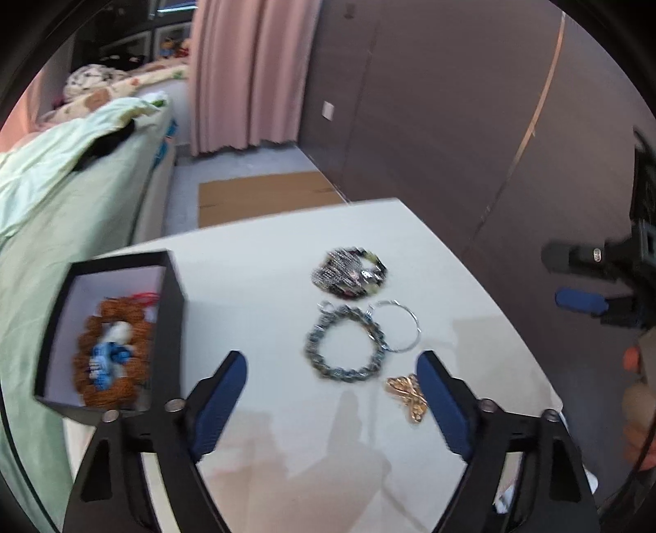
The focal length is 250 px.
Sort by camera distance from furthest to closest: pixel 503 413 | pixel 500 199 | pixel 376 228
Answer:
pixel 500 199
pixel 376 228
pixel 503 413

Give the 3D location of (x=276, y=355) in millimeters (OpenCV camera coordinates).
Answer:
(-40, 52, 181)

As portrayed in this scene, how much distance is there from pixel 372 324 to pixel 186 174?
56.86 inches

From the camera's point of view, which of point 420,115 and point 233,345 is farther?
point 420,115

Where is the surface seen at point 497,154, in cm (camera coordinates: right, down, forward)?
(41.3, -32.1, 45.8)

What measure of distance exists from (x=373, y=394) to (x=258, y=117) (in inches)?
63.03

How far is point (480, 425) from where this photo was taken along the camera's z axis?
6.0cm

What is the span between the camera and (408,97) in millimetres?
642

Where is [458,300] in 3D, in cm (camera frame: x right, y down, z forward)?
(13.7, 1.6, 24.5)

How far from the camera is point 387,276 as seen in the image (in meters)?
0.252

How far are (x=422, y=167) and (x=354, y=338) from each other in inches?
27.81

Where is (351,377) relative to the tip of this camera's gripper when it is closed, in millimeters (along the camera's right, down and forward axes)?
(16, 33, 45)

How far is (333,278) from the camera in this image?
0.758ft

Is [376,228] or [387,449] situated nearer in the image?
[387,449]

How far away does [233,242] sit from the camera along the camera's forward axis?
24.9 cm

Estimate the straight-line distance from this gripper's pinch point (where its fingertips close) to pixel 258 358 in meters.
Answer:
0.072

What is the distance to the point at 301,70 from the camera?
43.68 inches

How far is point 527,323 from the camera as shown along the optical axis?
0.483 meters

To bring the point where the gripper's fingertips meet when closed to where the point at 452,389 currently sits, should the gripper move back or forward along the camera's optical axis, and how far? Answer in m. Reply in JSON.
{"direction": "back", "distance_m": 0.055}

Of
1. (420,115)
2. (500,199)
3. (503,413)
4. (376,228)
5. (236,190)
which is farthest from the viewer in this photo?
(236,190)

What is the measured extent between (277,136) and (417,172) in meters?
1.105

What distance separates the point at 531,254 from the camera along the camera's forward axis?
1.462 ft

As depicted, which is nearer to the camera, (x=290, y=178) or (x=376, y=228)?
(x=376, y=228)

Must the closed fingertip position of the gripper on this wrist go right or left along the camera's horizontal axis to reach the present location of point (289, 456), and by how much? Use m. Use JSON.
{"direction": "left", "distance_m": 0.026}

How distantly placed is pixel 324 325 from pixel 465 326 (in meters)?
0.142

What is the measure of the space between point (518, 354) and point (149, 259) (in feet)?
1.152

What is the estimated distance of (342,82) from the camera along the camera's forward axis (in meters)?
0.918
